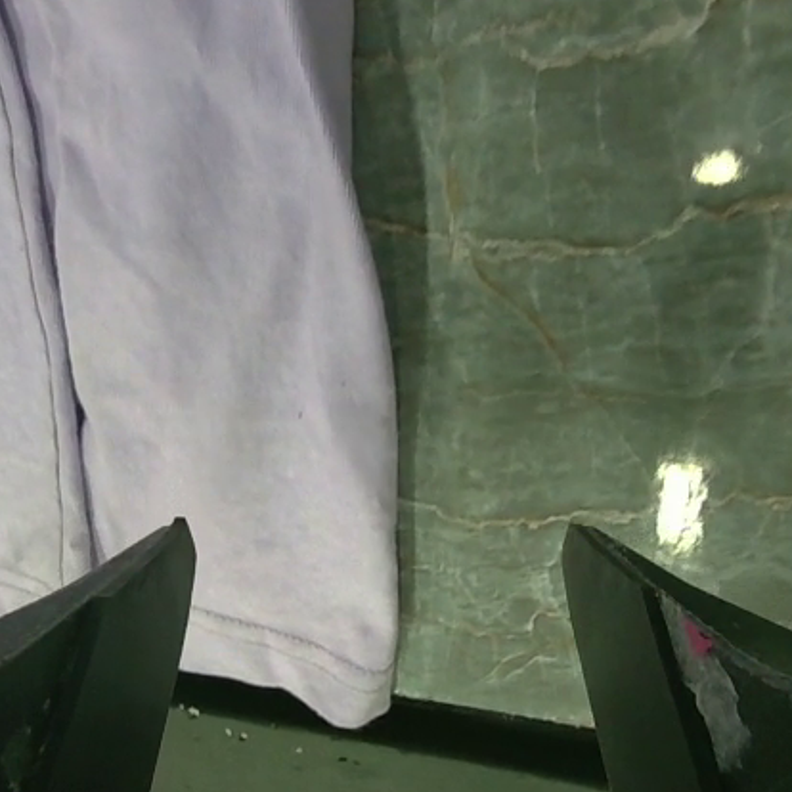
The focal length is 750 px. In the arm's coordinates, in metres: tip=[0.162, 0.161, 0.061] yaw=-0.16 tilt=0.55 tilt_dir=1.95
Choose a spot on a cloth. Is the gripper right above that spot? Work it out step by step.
Cloth: at (66, 199)
Where the gripper would land: (437, 442)
Gap right in the image ≈ -0.097 m
Gap up in the image ≈ 0.058 m
Image right, in the arm's axes = (cos(yaw), sin(yaw)) = (cos(-0.16), sin(-0.16)) = (0.987, -0.159)
Image up, in the arm's axes = (-sin(yaw), cos(yaw)) = (0.159, 0.987)
Move = gap right · image right + gap up · image up = -0.097 · (0.987, -0.159) + 0.058 · (0.159, 0.987) = (-0.087, 0.073) m
New position = tip + move = (0.162, 0.161) + (-0.087, 0.073) = (0.075, 0.234) m
Distance to move = √((-0.087)² + 0.073²) = 0.114 m
Lined up (within 0.02 m)? 0.114 ≥ 0.02, so no
